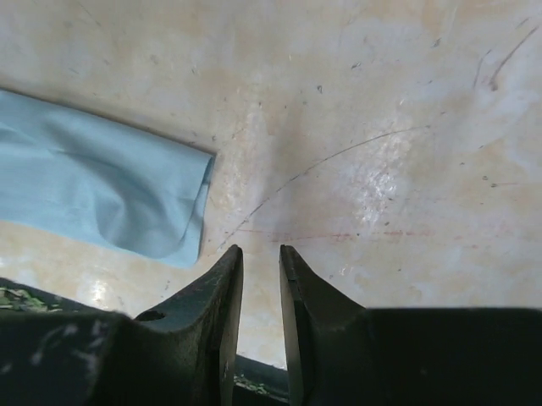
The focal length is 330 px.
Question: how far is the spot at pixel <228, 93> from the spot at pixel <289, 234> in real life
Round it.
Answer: roughly 3 inches

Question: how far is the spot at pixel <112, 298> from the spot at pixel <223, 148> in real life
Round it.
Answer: roughly 4 inches

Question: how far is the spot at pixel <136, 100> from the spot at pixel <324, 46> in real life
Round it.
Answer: roughly 4 inches

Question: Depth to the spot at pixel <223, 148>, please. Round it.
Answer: roughly 6 inches

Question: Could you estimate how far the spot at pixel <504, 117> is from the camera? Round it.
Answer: roughly 6 inches

